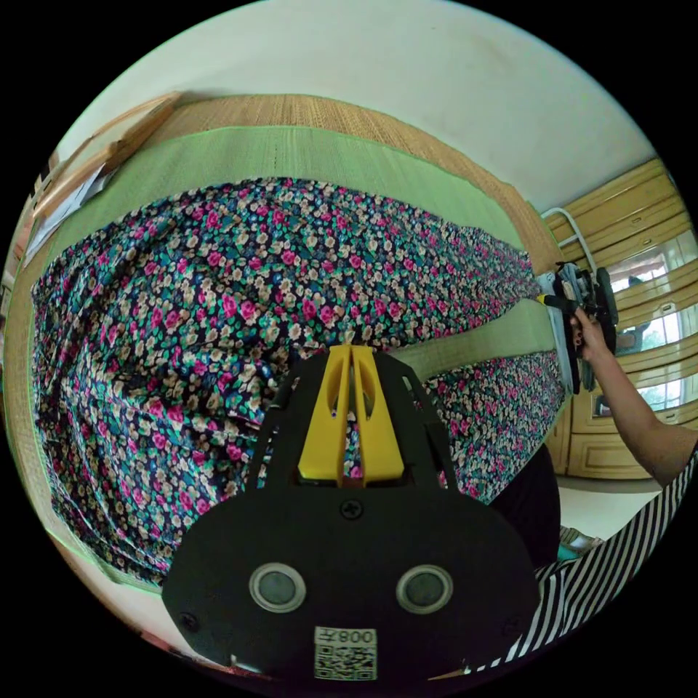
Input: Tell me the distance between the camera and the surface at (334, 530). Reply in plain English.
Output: 1.6 inches from the camera.
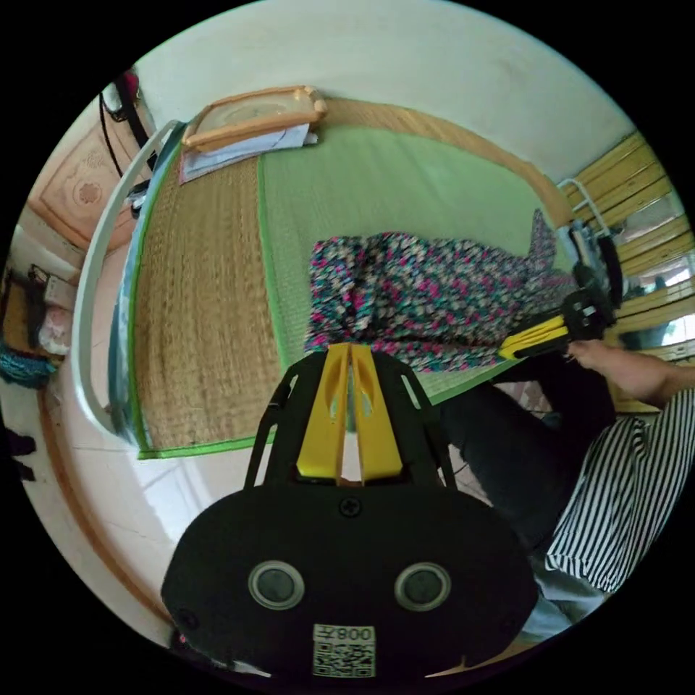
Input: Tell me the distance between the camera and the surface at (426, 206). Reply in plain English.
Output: 12.2 inches from the camera.
